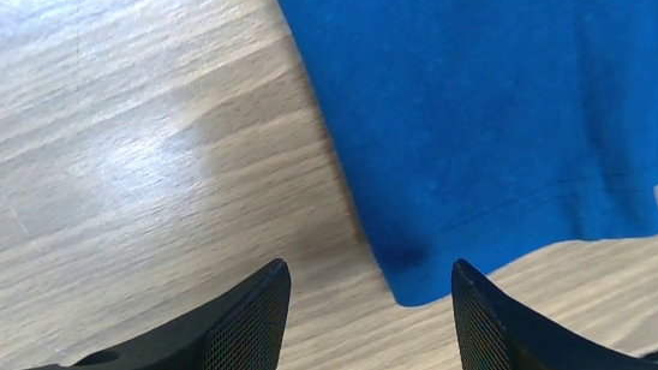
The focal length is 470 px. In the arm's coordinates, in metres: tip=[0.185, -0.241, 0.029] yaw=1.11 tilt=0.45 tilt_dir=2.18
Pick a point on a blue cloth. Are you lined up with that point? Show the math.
Blue cloth: pixel (519, 72)
Where the gripper would land: (357, 242)
Offset right in the picture ≈ 0.049 m
Offset up in the picture ≈ 0.058 m
Picture right, in the arm's axes = (cos(yaw), sin(yaw)) = (cos(1.11), sin(1.11)) = (0.445, 0.896)
Picture up, in the arm's axes = (-sin(yaw), cos(yaw)) = (-0.896, 0.445)
Move = offset right * picture right + offset up * picture up = 0.049 * (0.445, 0.896) + 0.058 * (-0.896, 0.445) = (-0.030, 0.070) m
New position = tip + move = (0.185, -0.241) + (-0.030, 0.070) = (0.155, -0.171) m
Distance to move = sqrt((-0.030)^2 + 0.070^2) = 0.076 m
Lined up (within 0.02 m)? 0.076 >= 0.02, so no
